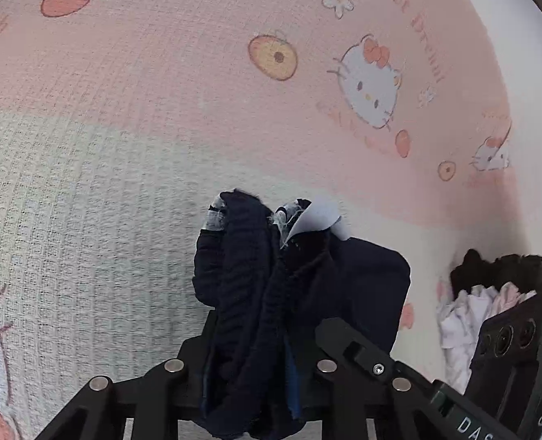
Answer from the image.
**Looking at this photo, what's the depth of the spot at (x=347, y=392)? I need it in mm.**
56 mm

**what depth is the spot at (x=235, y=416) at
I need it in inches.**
2.7 in

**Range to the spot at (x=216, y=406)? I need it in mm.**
67 mm

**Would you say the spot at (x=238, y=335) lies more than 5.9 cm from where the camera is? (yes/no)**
Yes

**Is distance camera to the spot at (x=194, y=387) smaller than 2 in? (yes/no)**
No

